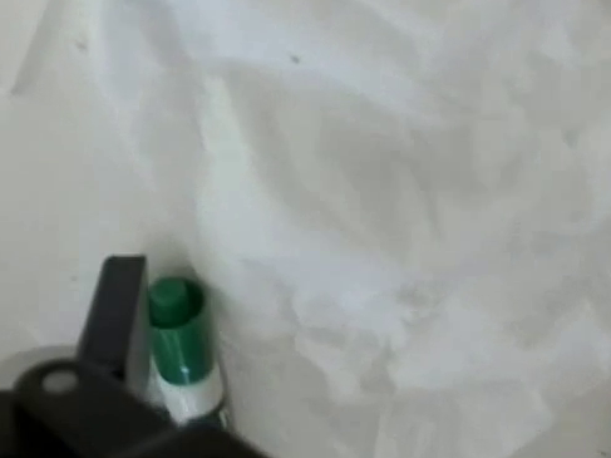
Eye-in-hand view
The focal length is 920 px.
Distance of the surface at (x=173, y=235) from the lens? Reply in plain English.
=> From the lens, the surface at (x=173, y=235) is about 22.2 centimetres away.
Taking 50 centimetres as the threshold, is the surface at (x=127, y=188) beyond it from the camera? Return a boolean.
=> false
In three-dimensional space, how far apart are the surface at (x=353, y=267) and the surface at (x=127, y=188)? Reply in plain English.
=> The estimated distance from the surface at (x=127, y=188) to the surface at (x=353, y=267) is 5.8 centimetres.
